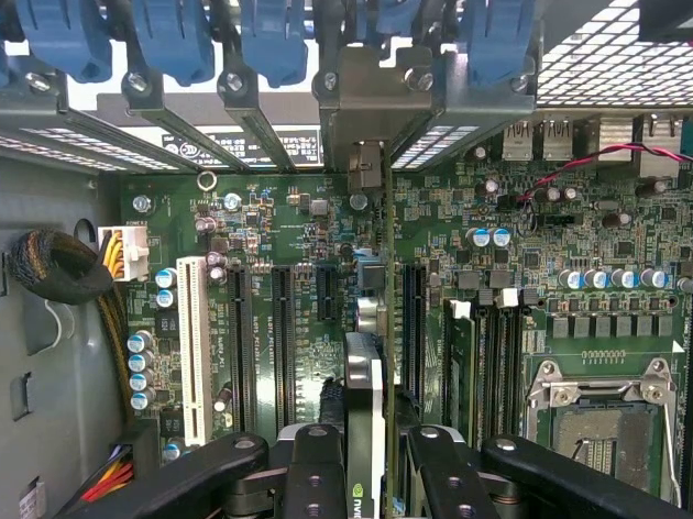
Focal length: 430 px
Query: does the gpu @ column 364, row 408 sit closer to the lens than the spot at column 666, row 368 does
Result: Yep.
Query: What depth does the camera see the spot at column 442, row 225 at in centimetres? Number only.
Result: 20.5
Query: Can you tell how far the spot at column 262, row 229 is from the camera in centimetres? Number only.
Result: 20.2
Query: is the camera less than 50 cm away from the motherboard @ column 289, row 249
Result: Yep.
Query: I'd like the distance from the camera to the spot at column 521, row 144. Give it in centimetres. Number only.
Result: 18.8
Query: The spot at column 461, row 337 — depth in centimetres? Number only.
Result: 19.1
